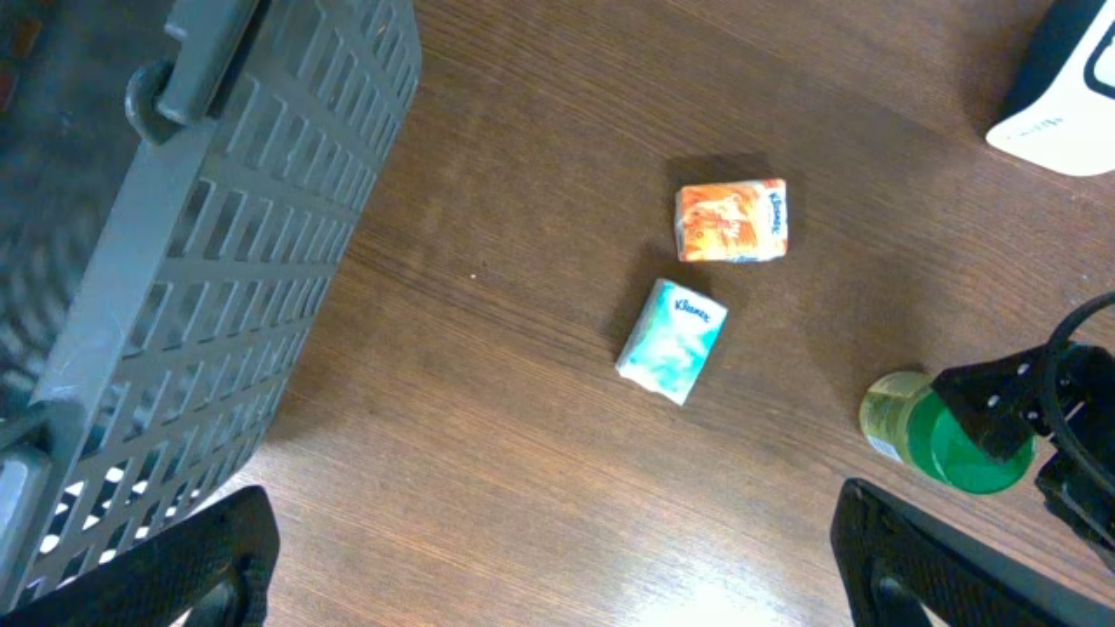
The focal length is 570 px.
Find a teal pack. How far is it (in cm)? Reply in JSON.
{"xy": [671, 340], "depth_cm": 39.3}
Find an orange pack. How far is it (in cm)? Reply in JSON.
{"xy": [734, 215], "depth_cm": 39.5}
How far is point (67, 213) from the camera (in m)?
0.398
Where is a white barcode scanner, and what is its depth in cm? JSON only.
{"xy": [1054, 129], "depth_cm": 38.2}
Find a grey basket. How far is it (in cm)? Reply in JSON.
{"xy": [157, 375], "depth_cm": 21.2}
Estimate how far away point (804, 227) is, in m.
0.424
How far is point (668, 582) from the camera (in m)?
0.430
